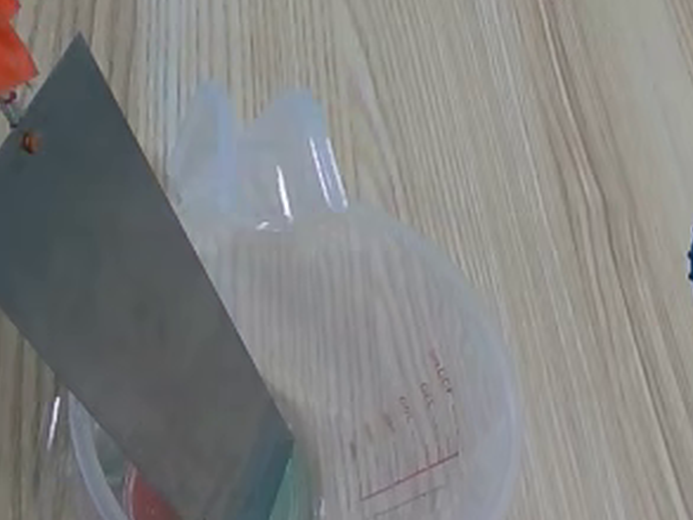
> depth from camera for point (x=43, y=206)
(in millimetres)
148 mm
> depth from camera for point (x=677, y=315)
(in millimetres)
347 mm
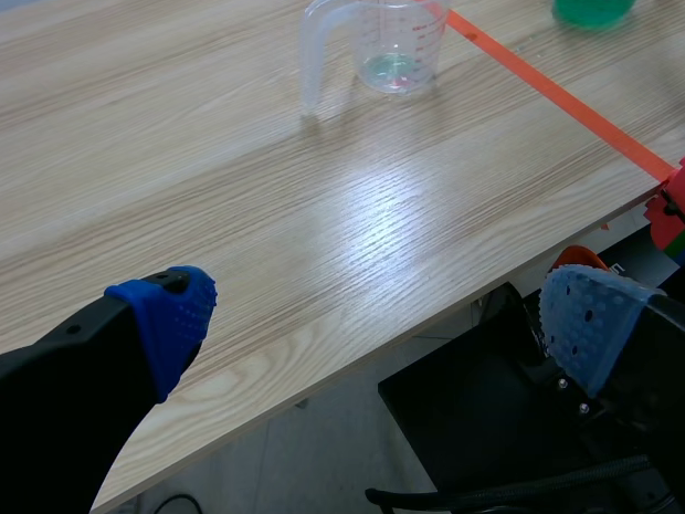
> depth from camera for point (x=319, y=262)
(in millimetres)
302 mm
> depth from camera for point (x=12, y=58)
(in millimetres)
469 mm
